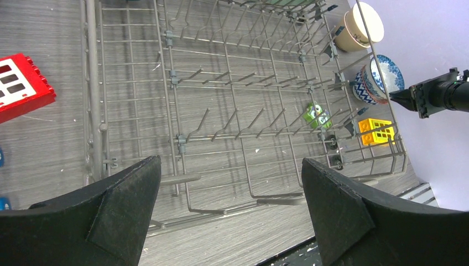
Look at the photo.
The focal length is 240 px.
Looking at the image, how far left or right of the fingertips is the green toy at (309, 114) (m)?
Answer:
0.174 meters to the right, approximately.
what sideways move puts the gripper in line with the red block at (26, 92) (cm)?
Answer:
My estimate is 26.1 centimeters to the left.
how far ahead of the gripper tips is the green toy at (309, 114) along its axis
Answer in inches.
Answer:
The green toy at (309, 114): 11.8 inches.
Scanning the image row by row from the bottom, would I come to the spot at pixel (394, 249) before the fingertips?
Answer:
Yes.
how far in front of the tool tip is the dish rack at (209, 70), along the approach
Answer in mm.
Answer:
The dish rack at (209, 70): 316 millimeters.
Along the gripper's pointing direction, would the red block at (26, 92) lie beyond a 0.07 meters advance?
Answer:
yes
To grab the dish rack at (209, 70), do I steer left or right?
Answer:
It's left for the dish rack at (209, 70).
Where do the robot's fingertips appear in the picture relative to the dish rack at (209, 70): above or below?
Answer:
The robot's fingertips appear below the dish rack at (209, 70) in the picture.
